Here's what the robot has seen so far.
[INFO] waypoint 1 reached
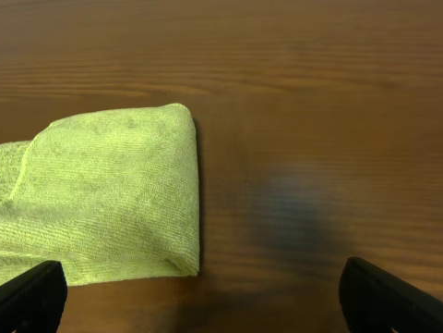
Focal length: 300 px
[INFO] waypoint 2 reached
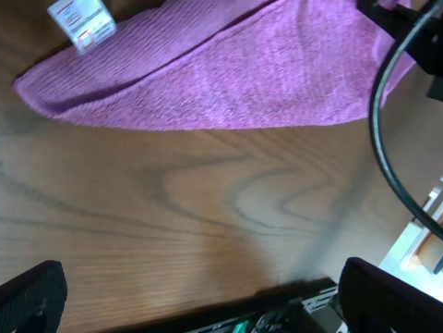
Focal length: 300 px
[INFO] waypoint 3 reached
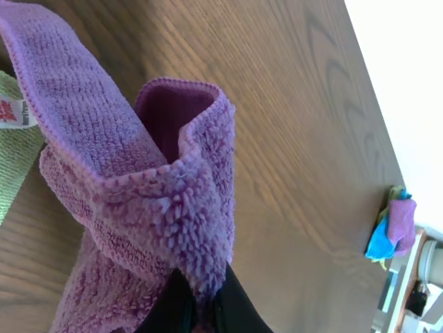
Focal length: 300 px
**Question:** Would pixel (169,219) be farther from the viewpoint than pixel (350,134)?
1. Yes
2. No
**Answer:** 2

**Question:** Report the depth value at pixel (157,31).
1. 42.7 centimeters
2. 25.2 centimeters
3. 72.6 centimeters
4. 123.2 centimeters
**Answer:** 2

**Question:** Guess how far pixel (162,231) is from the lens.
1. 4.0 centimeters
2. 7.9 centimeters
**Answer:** 2

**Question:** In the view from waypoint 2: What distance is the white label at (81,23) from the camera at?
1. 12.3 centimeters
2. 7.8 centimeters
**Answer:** 1

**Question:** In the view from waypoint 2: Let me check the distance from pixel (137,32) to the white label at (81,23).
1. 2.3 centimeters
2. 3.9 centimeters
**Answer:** 2

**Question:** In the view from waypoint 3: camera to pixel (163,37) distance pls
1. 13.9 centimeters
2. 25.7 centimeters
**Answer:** 2

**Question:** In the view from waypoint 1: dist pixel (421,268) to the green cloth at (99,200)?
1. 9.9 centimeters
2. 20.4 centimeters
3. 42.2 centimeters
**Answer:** 2

